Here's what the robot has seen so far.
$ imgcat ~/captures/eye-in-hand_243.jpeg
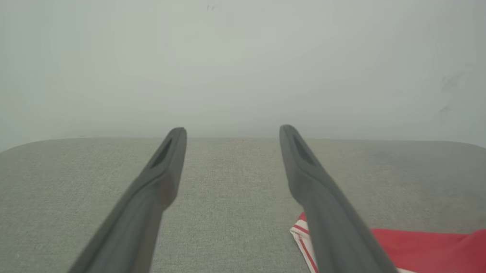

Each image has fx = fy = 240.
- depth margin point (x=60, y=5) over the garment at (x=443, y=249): 21.2 centimetres
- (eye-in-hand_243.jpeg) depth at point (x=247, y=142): 48.5 centimetres
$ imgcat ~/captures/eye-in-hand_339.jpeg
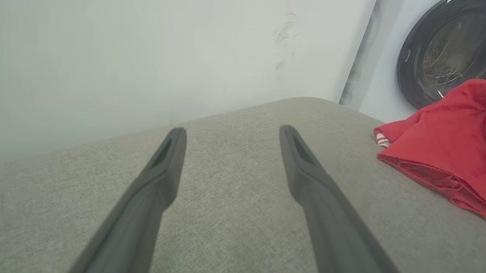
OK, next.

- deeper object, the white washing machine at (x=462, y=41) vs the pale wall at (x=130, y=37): the white washing machine
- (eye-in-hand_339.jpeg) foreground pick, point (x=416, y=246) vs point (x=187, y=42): point (x=416, y=246)
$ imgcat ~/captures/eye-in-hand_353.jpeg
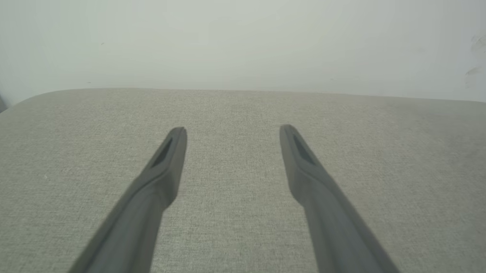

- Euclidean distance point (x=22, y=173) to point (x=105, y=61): 44.2 centimetres
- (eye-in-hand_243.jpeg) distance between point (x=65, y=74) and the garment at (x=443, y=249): 79.5 centimetres
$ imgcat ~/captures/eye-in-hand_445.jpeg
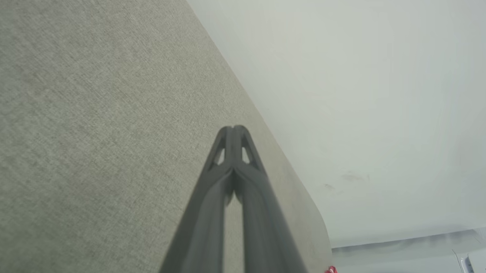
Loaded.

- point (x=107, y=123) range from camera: 17.4 centimetres
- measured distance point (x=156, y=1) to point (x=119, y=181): 23.2 centimetres
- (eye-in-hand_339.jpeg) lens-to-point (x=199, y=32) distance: 48.7 centimetres
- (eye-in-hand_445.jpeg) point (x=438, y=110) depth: 67.3 centimetres
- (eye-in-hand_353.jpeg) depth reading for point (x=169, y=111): 38.5 centimetres
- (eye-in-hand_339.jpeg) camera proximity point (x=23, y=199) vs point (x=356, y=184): point (x=23, y=199)
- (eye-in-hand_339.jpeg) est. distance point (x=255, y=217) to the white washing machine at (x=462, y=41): 86.6 centimetres
